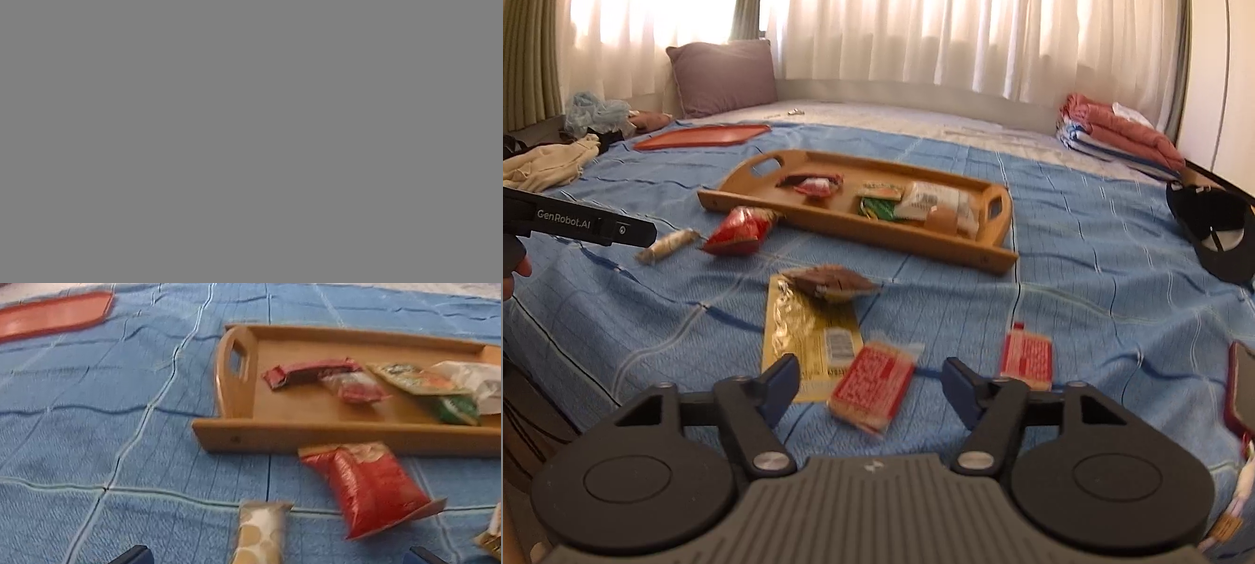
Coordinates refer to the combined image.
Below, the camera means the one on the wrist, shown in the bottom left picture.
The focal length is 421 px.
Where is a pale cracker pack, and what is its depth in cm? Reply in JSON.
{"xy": [257, 548], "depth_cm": 21.0}
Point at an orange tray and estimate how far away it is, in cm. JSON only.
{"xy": [20, 322], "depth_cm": 62.6}
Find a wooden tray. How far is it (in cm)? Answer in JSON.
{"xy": [396, 435], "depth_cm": 30.7}
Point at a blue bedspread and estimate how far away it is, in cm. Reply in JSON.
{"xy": [3, 443], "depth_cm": 30.8}
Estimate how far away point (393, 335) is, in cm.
51.1
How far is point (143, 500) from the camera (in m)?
0.255
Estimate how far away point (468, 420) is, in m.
0.333
